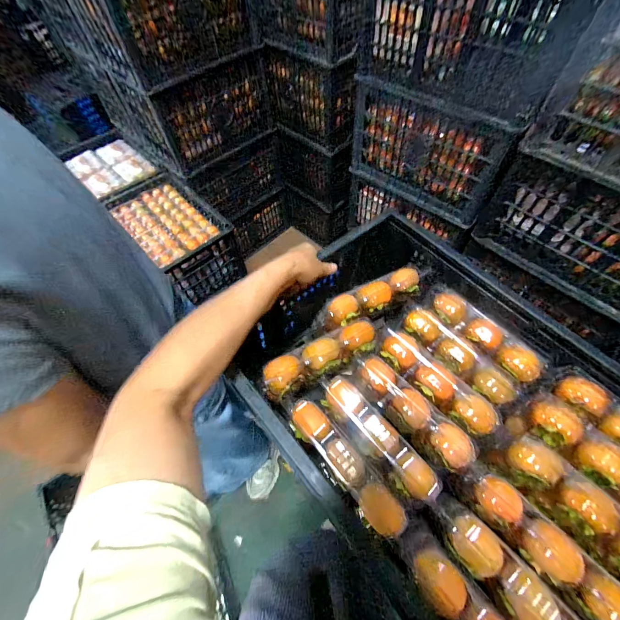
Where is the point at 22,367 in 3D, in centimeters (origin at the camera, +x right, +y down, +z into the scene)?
(-24.2, 4.8, 25.1)

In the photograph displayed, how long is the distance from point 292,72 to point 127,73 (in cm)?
54.0

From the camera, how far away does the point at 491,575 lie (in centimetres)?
30.6

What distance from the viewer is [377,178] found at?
105.7cm

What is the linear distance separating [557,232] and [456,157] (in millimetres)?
321

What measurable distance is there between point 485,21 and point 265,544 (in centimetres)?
169.0

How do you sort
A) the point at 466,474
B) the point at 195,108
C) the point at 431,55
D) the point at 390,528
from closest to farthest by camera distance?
1. the point at 390,528
2. the point at 466,474
3. the point at 431,55
4. the point at 195,108

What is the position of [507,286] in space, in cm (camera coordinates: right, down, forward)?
(62.3, -7.3, 94.2)

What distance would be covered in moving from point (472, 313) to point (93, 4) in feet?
4.106

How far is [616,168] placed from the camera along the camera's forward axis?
600 millimetres

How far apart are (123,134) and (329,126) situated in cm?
100.0

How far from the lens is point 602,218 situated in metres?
0.665

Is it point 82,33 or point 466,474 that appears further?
point 82,33

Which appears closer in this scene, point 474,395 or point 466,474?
point 466,474

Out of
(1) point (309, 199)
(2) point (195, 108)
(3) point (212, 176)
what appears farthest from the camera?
(1) point (309, 199)

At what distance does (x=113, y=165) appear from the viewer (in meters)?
1.313

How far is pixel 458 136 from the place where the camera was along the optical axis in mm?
772

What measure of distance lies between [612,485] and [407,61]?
91.7 centimetres

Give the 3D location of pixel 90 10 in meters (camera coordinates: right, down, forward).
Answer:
(-0.625, -0.854, 0.850)

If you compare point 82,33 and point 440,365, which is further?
point 82,33

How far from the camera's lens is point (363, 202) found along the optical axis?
1.169 metres

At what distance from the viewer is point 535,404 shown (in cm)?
41.1

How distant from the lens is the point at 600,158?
60.7cm
